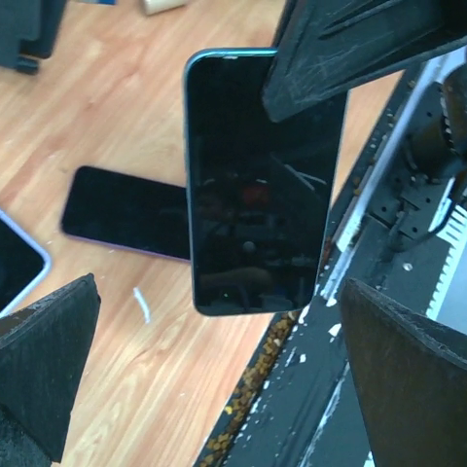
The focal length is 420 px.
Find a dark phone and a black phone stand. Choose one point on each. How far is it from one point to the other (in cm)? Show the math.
Dark phone: pixel (118, 208), depth ~ 38.7 cm
Black phone stand: pixel (3, 29), depth ~ 36.5 cm
Difference across the image ~ 18.3 cm
Depth difference = 38.7 - 36.5 = 2.2 cm
Straight-line distance = sqrt(difference across the image**2 + depth difference**2) = sqrt(18.3**2 + 2.2**2) = 18.4 cm
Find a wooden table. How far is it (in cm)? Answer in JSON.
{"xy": [95, 116], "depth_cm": 41.2}
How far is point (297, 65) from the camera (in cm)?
16.3
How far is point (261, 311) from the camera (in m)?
0.251
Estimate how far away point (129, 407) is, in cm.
35.6
